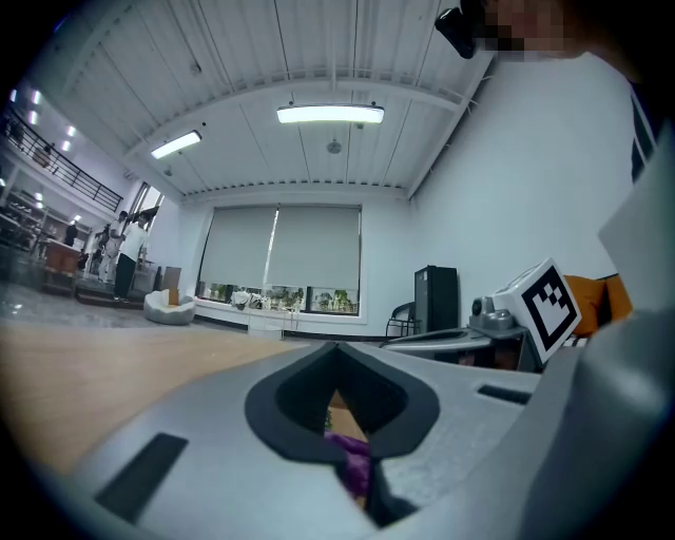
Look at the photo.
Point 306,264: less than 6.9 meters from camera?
yep
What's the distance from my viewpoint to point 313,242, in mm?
3006 millimeters
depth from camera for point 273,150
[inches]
85.0 inches
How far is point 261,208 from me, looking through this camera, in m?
3.195 meters
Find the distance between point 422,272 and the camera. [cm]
182.9 centimeters
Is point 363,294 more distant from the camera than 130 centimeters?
yep
